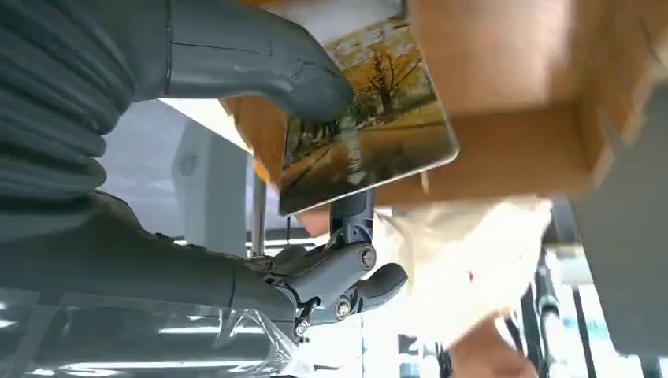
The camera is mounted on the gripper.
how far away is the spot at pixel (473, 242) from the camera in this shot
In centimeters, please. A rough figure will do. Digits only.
69
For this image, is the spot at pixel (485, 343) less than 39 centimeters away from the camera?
No.
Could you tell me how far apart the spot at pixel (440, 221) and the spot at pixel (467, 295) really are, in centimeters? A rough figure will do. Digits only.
17
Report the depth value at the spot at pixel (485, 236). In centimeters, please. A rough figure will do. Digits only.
69
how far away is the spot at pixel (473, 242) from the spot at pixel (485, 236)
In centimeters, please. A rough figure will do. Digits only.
3
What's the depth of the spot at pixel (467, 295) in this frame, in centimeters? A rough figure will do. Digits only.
72
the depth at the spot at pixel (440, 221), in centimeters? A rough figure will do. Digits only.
70
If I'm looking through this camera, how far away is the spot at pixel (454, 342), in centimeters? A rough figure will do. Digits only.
76
